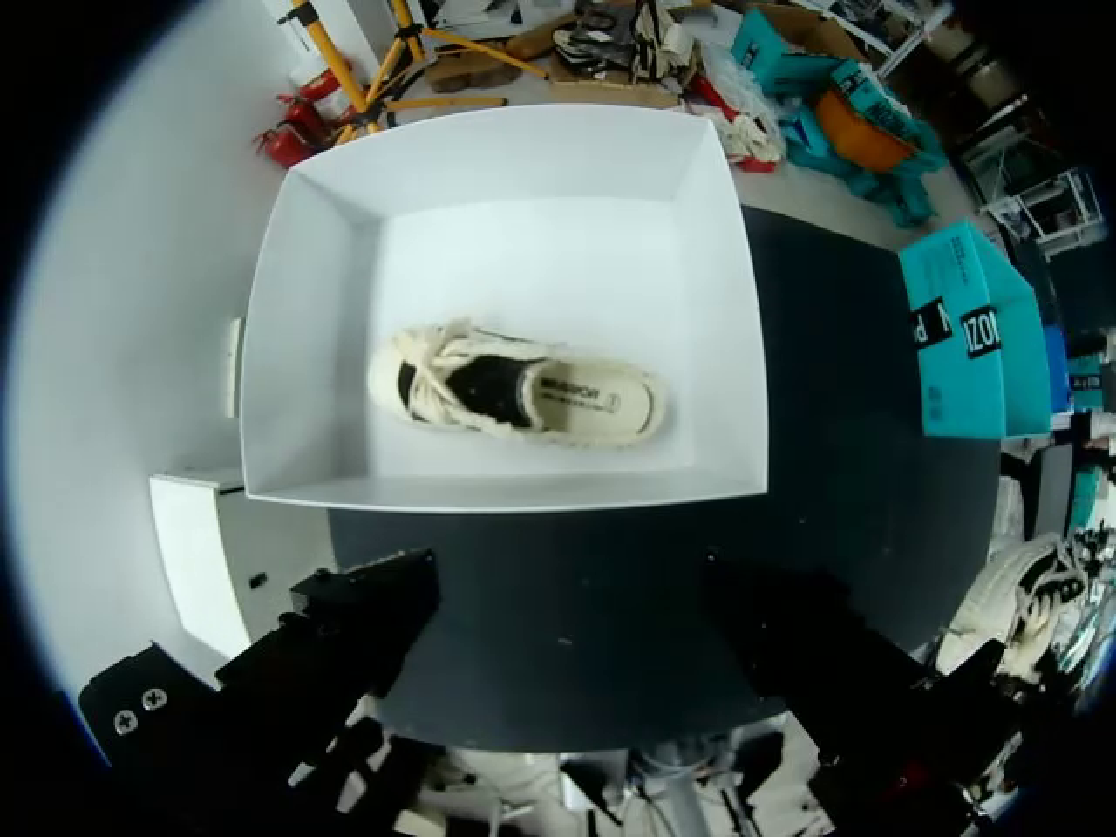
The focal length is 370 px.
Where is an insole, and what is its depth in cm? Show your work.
Pixel: (586, 400)
Endpoints: (589, 434), (594, 366)
Apparent size = √((594 - 589)² + (434 - 366)²) = 68 px
Actual size ≈ 5.9 cm
Depth = focal length × actual size / apparent size = 370 × 5.9 / 68 = 32.1 cm
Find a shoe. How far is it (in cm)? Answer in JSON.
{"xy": [459, 375], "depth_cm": 27.6}
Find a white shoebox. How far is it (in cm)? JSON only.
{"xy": [579, 225], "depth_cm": 33.8}
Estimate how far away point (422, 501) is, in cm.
22.3
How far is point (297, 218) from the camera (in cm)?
23.3
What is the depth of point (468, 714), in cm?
34.6
